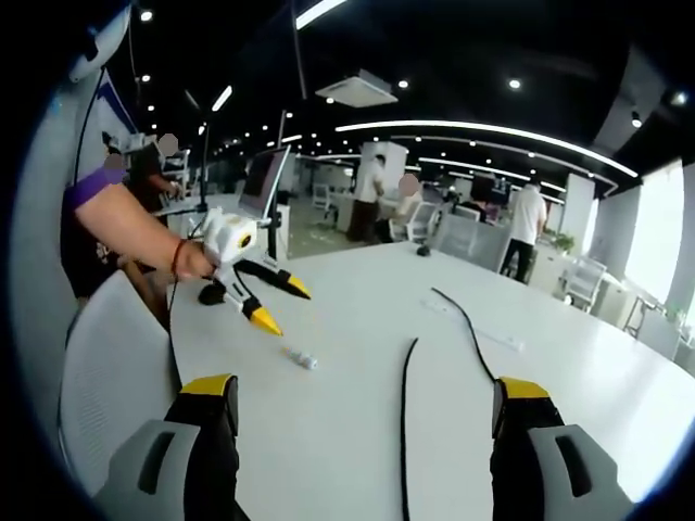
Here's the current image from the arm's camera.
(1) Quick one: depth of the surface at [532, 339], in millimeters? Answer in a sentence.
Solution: The camera sees the surface at [532, 339] at a depth of 476 mm.
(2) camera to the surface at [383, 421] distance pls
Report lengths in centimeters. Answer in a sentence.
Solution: The surface at [383, 421] lies at roughly 26.5 cm from the camera.
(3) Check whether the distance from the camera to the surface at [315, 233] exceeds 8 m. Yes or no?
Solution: No.
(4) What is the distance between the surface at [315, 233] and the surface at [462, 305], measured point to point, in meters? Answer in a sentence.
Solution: The distance from the surface at [315, 233] to the surface at [462, 305] is 3.888 m.
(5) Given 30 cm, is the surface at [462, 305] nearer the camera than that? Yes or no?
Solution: No.
